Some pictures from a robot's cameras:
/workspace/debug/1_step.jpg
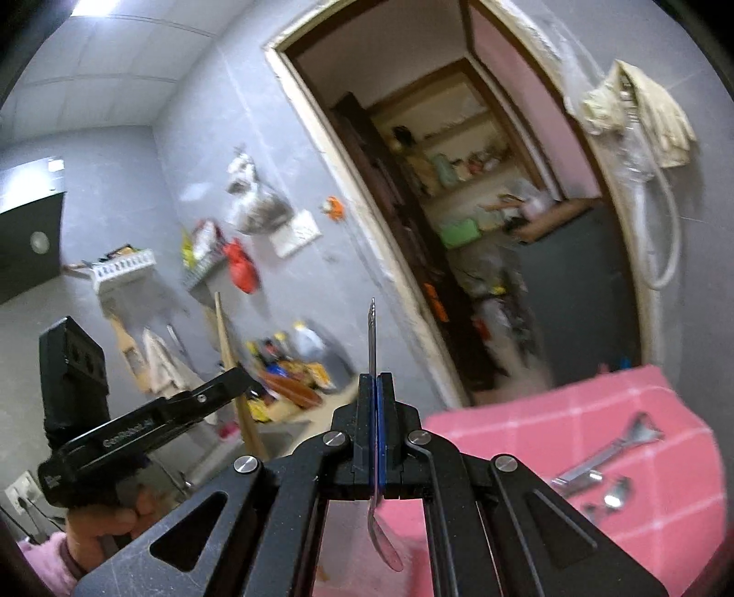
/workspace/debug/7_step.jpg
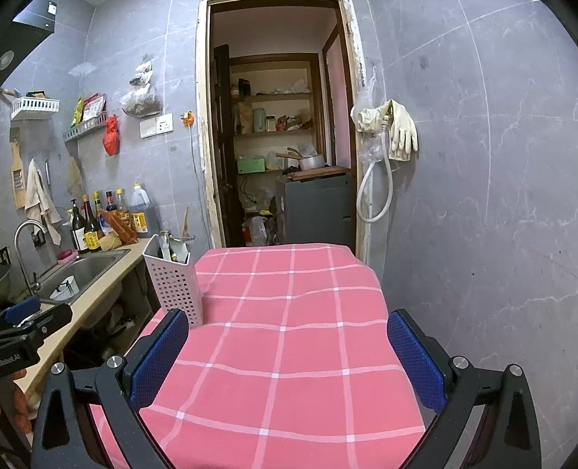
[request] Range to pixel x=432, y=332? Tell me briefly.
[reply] The camera is 0.714 metres from pixel x=432, y=332.
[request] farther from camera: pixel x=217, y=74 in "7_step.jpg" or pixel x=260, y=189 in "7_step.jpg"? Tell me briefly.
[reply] Pixel x=260, y=189 in "7_step.jpg", it's more distant.
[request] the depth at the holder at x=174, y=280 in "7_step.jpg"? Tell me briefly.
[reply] Its depth is about 0.372 metres.
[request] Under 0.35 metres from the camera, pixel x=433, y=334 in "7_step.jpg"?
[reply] no
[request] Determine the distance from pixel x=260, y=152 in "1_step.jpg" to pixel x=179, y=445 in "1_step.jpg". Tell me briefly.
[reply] Around 1.032 metres.
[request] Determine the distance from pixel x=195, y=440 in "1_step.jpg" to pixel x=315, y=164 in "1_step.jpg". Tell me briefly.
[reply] Roughly 1.008 metres in a straight line.
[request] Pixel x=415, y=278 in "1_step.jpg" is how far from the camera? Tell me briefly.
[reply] I'd say 0.842 metres.
